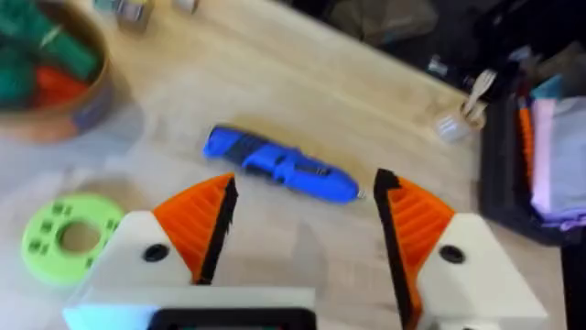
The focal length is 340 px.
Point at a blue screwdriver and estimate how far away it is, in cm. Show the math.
Position in the image: (278, 165)
Edge pixels: (210, 135), (358, 195)
Size in pixels = √((358 − 210)² + (195 − 135)²) = 160 px
Real size ≈ 20.4 cm
Distance from the camera = focal length × real size ÷ size in pixels = 340 × 20.4 ÷ 160 = 43.3 cm
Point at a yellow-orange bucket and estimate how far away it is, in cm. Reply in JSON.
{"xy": [63, 115], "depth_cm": 29.8}
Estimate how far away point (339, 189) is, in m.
0.43
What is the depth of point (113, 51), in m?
0.43
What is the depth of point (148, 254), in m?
0.12
